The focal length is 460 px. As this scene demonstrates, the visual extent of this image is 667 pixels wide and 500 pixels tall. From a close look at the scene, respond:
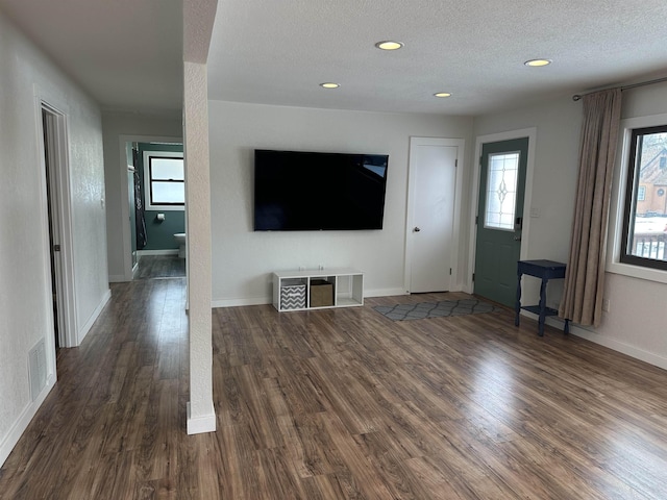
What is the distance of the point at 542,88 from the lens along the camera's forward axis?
429 cm

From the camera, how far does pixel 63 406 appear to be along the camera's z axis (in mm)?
2957

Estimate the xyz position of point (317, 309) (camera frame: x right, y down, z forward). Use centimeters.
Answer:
(-19, 72, 547)

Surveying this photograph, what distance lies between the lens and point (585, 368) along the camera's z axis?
376cm

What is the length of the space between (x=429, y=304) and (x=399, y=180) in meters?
1.67

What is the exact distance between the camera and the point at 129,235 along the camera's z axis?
22.4ft

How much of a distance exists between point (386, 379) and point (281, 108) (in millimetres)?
3460

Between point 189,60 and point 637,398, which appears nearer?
point 189,60

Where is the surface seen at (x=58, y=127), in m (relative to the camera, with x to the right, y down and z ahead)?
(-2.31, -1.03, 3.83)

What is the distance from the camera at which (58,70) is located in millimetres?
3705

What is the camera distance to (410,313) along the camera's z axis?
5340 millimetres

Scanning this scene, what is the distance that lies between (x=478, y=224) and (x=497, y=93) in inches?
80.5

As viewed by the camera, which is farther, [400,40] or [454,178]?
[454,178]

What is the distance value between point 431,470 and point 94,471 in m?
1.72

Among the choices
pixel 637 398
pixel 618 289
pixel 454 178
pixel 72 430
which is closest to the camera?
pixel 72 430

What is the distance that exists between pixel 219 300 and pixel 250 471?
3329mm

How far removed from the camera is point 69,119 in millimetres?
3992

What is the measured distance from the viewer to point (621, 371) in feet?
12.2

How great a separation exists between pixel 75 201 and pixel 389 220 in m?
3.65

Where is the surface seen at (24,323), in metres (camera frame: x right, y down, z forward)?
(-1.85, 0.44, 2.73)

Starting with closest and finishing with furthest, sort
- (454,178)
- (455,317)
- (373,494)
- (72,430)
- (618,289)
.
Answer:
(373,494) < (72,430) < (618,289) < (455,317) < (454,178)

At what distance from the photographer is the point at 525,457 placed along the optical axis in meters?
2.49

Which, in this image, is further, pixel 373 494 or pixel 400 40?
pixel 400 40
